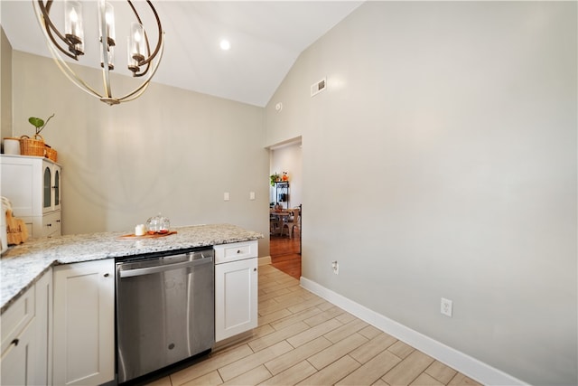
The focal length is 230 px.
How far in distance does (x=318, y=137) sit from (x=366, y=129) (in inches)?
28.3

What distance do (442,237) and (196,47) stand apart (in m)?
3.36

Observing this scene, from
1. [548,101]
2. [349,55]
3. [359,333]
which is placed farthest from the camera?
[349,55]

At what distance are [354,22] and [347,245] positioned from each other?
95.5 inches

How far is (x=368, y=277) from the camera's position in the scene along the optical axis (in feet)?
7.57

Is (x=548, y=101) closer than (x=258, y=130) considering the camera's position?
Yes

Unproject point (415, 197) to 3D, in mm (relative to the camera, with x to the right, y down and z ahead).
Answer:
(1076, 38, 1927)

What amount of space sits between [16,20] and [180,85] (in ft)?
5.00

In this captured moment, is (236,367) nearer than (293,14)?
Yes

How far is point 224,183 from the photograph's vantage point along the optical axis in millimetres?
3744

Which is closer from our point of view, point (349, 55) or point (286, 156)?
point (349, 55)

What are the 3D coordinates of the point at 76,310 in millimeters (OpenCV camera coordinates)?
(-1254, 692, 1339)

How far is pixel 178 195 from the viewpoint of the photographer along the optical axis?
333 centimetres

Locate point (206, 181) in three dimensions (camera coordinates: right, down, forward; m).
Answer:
(-1.30, -0.18, 3.57)

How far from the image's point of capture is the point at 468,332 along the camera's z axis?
1628 millimetres

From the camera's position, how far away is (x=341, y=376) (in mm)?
1610

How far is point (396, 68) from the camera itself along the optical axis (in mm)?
2061

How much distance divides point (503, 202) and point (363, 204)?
109 centimetres

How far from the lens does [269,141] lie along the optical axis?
3947 millimetres

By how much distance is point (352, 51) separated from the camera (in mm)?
2463

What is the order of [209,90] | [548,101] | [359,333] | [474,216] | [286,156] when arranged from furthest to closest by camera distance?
[286,156], [209,90], [359,333], [474,216], [548,101]

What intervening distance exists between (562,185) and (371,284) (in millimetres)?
1555

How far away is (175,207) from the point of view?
3.30 metres
